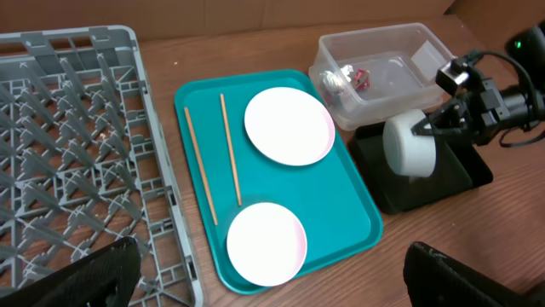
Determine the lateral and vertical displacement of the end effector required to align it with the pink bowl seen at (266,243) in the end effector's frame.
left by 1.0 centimeters, down by 25.7 centimeters
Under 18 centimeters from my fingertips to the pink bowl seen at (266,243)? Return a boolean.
false
